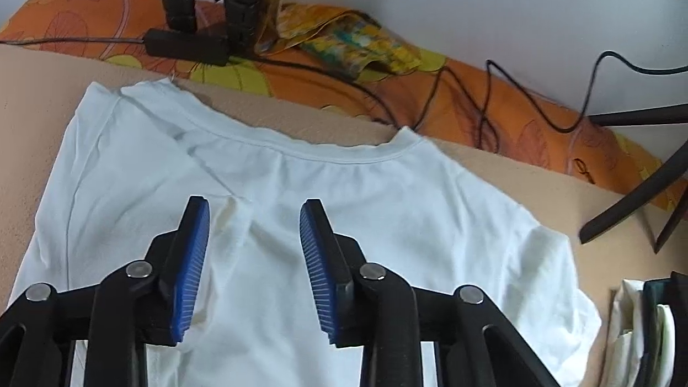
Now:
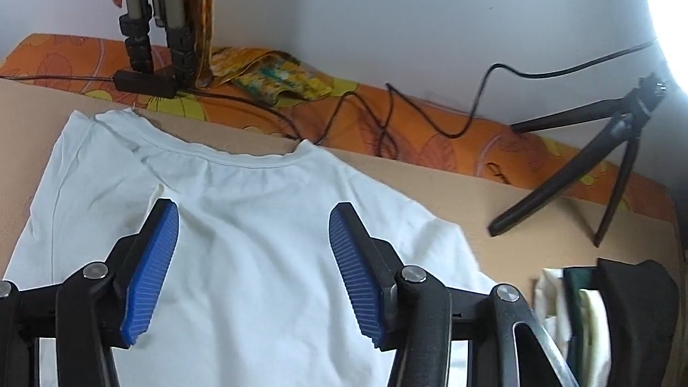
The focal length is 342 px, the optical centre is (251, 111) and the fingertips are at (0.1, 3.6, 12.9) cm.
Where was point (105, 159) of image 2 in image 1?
[137, 150]
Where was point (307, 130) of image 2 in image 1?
[400, 112]
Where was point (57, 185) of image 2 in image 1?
[70, 187]
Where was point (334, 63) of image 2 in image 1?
[422, 30]
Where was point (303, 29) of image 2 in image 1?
out of view
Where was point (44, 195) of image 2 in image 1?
[54, 200]
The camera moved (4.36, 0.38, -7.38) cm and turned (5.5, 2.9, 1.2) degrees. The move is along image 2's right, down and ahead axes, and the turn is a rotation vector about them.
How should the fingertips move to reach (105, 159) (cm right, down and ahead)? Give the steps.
Same point in image 1: (137, 150)
Lens distortion: too large to triangulate
Estimated depth ≈ 26.4 cm
Right of the camera ≈ -12.1 cm
Down from the camera ≈ 4.0 cm
Offset = (right, down, depth) − fingertips = (-12.1, 4.0, 26.4) − (0.1, 3.6, 12.9) = (-12.2, 0.4, 13.5) cm
Between the fingers? no
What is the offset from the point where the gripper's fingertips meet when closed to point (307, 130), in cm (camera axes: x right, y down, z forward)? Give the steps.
Same point in image 1: (400, 112)
Lens distortion: too large to triangulate
Estimated depth ≈ 30.4 cm
Right of the camera = (x − centre x) × depth ÷ focal length = (307 − 251) × 30.4 ÷ 342 = 5.0 cm
Down from the camera = (y − centre y) × depth ÷ focal length = (130 − 111) × 30.4 ÷ 342 = 1.7 cm
Offset = (right, down, depth) − fingertips = (5.0, 1.7, 30.4) − (0.1, 3.6, 12.9) = (4.9, -1.9, 17.5) cm
Between the fingers? no
